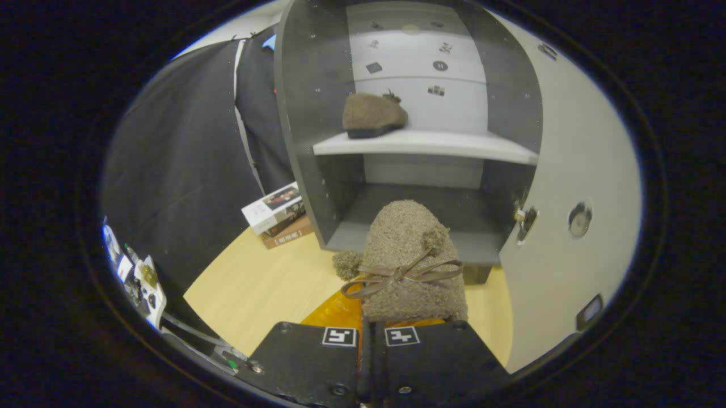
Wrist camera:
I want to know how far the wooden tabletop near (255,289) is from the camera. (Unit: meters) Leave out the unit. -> 0.397
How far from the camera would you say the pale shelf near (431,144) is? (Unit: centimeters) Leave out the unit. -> 21.0
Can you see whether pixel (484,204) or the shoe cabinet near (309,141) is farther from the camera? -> pixel (484,204)
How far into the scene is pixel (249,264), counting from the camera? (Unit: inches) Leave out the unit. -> 19.0
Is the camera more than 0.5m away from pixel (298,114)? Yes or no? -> no
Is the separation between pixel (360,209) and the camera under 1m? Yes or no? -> yes
